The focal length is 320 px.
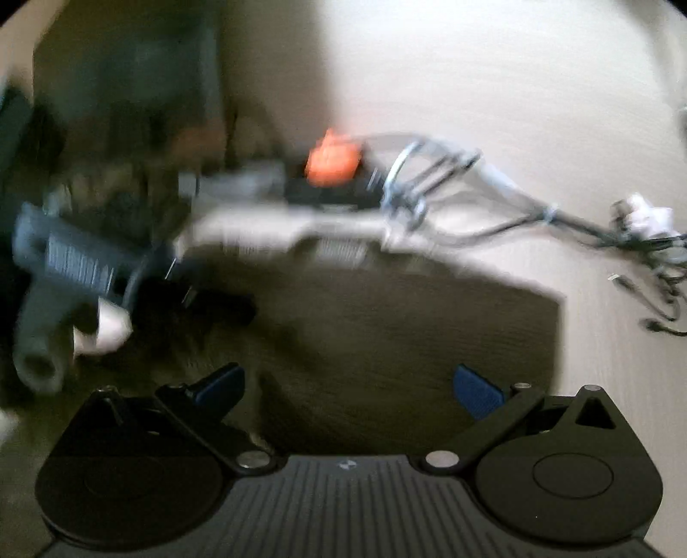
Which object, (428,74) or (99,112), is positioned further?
(99,112)

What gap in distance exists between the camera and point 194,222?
377 mm

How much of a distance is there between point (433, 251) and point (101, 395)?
259mm

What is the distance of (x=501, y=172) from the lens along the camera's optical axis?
0.285 m

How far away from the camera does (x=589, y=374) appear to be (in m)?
0.159

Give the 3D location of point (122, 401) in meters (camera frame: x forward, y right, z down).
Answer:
(0.066, -0.061, 0.031)

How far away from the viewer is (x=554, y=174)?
10.00 inches

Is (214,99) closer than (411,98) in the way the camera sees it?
Yes

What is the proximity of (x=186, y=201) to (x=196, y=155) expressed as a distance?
74 millimetres

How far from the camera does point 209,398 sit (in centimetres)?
9.0

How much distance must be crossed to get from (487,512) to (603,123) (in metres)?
0.321

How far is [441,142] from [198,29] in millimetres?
275

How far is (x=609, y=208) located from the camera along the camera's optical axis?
0.235m

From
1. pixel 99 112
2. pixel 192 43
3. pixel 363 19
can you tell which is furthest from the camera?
pixel 99 112

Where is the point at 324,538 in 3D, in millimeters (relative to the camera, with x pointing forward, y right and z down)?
(37, -4, 37)

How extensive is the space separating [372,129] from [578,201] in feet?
0.769

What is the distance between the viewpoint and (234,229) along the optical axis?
1.135ft

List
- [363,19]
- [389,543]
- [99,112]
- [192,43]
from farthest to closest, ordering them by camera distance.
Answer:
[99,112] → [363,19] → [192,43] → [389,543]

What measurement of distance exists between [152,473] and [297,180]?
348 millimetres

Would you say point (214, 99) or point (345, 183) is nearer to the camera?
point (214, 99)

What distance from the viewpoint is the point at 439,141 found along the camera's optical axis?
30.1cm

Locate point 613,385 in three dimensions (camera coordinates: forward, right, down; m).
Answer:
(0.147, 0.170, 0.064)

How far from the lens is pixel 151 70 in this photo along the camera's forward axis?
10.07 inches
